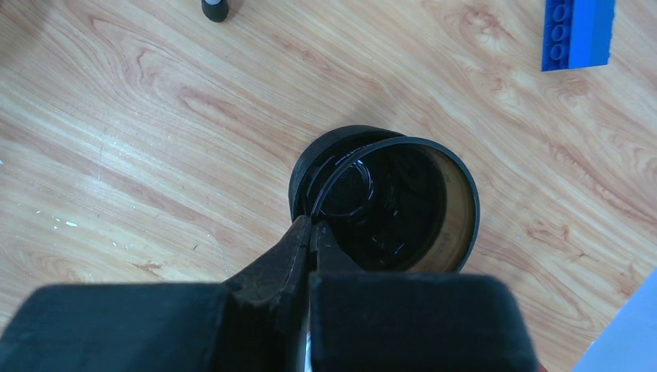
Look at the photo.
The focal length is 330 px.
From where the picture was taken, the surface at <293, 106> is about 29.1 centimeters away.
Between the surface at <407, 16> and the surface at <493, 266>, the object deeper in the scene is the surface at <493, 266>.
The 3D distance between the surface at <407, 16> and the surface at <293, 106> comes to 12.6 centimeters.
